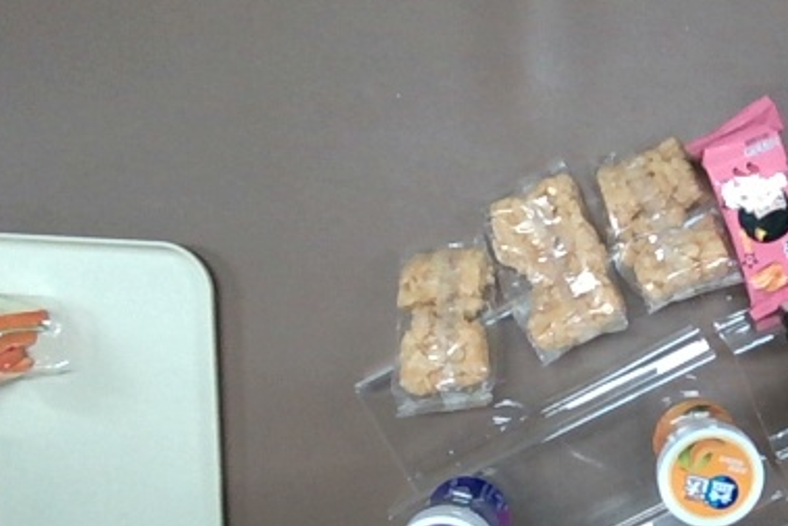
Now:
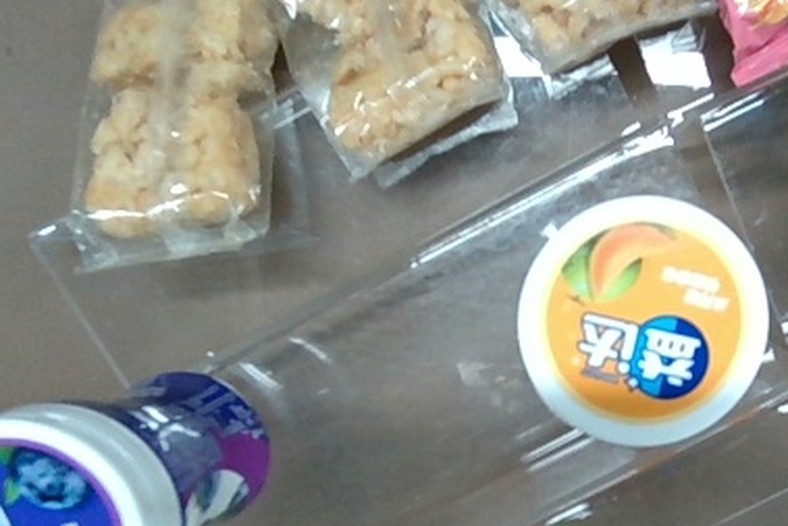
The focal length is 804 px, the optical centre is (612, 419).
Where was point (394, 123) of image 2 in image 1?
[567, 337]
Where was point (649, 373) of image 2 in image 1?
[713, 498]
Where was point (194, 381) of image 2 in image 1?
[475, 482]
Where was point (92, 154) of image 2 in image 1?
[403, 351]
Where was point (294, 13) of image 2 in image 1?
[506, 267]
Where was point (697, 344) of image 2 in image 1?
[733, 486]
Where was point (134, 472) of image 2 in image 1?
out of view
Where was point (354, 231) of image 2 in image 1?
[530, 379]
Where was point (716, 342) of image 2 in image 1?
[741, 485]
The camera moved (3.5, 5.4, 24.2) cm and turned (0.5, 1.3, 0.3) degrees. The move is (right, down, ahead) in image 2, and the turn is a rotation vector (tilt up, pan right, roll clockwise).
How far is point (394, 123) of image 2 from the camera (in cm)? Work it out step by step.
In image 1: (567, 337)
Lens distortion: small
Without the rotation = (567, 337) rotated by (-0.5, -1.3, -0.3) degrees = (548, 344)
Disparity in y = 344 − 123 = 221 px
Pixels from centre = 344 − 419 = -75 px
Depth = (focal length × move down − pixels from centre × move ahead) / disparity = (804 × 5.4 − (-75) × 24.2) / 221 = (4341.6 − (-1815)) / 221 = 6156.6 / 221 = 27.9 cm
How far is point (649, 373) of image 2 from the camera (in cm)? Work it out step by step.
In image 1: (713, 498)
Lens distortion: small
Without the rotation = (713, 498) rotated by (-0.5, -1.3, -0.3) degrees = (695, 504)
Disparity in y = 504 − 373 = 131 px
Pixels from centre = 504 − 419 = 85 px
Depth = (focal length × move down − pixels from centre × move ahead) / disparity = (804 × 5.4 − 85 × 24.2) / 131 = (4341.6 − 2057) / 131 = 2284.6 / 131 = 17.4 cm
